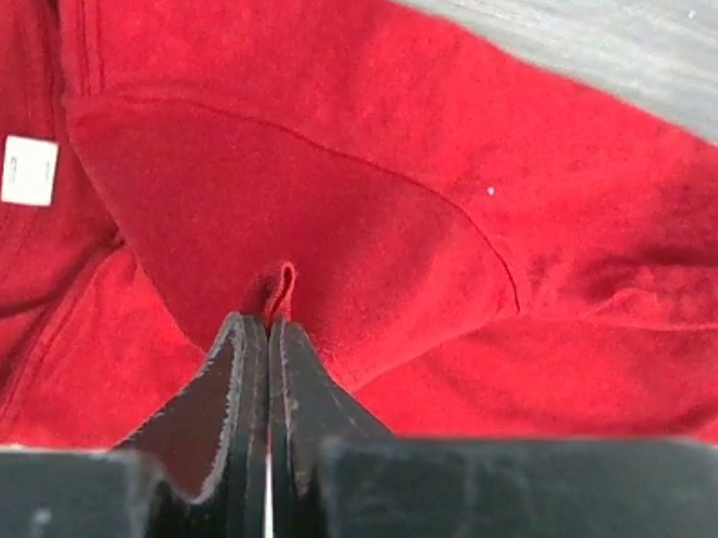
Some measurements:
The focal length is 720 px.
Q: camera fixed. does the white label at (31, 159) move left or right to get centred horizontally?
a. left
b. right
A: b. right
Q: in this photo, which way does the red cloth at (520, 259) have to slide to end up at the white label: right or left?
a. right
b. left
A: b. left
Q: In the wrist camera image, which vertical direction is the red cloth at (520, 259) from the white label? Choose down or up.
a. up
b. down
A: b. down
Q: If the fingers spread to 0.9 centimeters, is the white label narrow enough for them?
a. Yes
b. No
A: b. No
